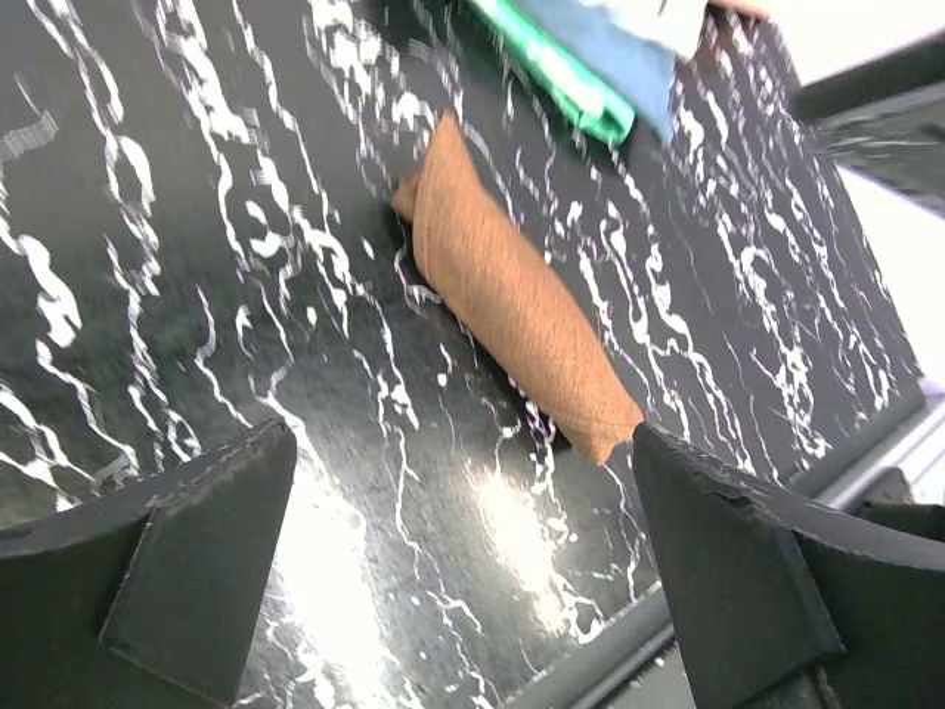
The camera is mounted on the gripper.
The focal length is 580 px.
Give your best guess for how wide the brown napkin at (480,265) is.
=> 6.5 centimeters
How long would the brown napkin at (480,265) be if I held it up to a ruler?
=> 21.1 centimeters
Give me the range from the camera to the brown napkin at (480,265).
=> 34.8 centimeters
